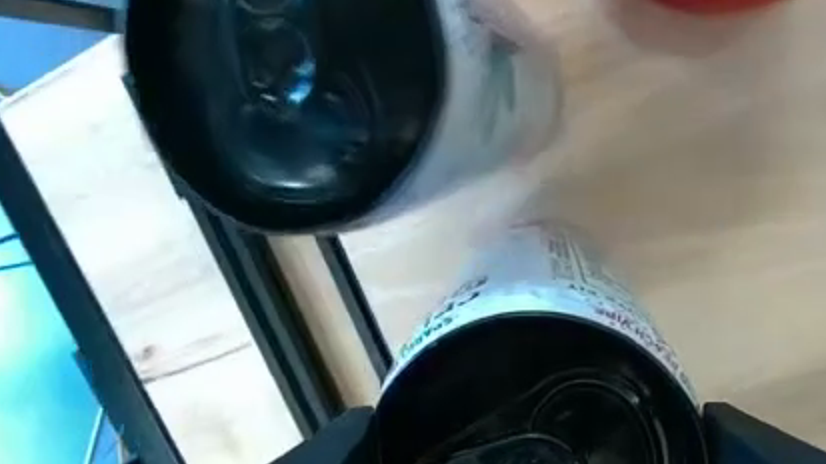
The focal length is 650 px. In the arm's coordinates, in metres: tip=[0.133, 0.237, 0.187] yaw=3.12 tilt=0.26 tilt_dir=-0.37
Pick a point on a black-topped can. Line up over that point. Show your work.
Black-topped can: at (545, 447)
Going straight down, the gripper lands at: (540, 438)
Gap right in the picture ≈ 0.001 m
Gap up in the picture ≈ 0.002 m
Picture right, in the arm's axes = (cos(yaw), sin(yaw)) = (cos(3.12), sin(3.12)) = (-1.000, 0.022)
Picture up, in the arm's axes = (-sin(yaw), cos(yaw)) = (-0.022, -1.000)
Move = gap right × picture right + gap up × picture up = 0.001 × (-1.000, 0.022) + 0.002 × (-0.022, -1.000) = (-0.001, -0.002) m
New position = tip + move = (0.133, 0.237) + (-0.001, -0.002) = (0.132, 0.235) m
Length of the move = √((-0.001)² + (-0.002)²) = 0.002 m
Already lined up (within 0.02 m)? 0.002 < 0.02, so yes
